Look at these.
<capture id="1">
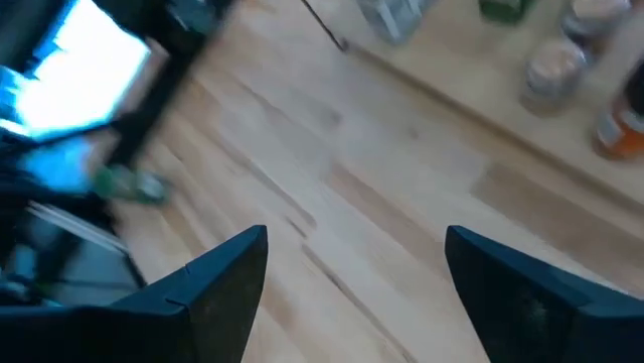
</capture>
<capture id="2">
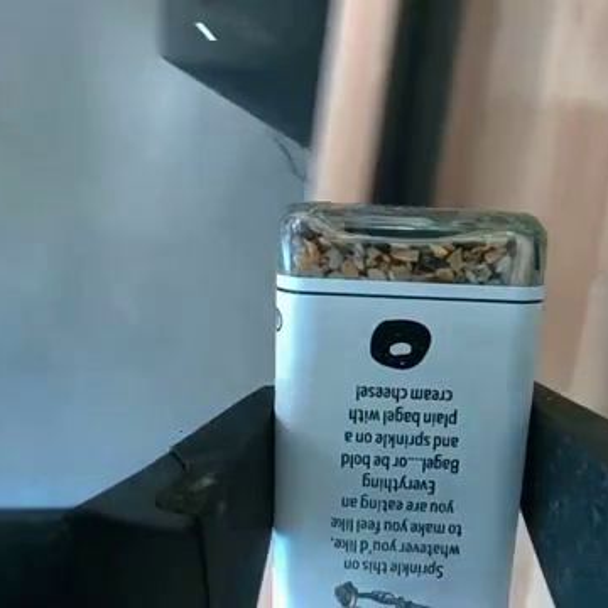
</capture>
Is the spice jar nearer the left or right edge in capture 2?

right

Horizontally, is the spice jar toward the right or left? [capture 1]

right

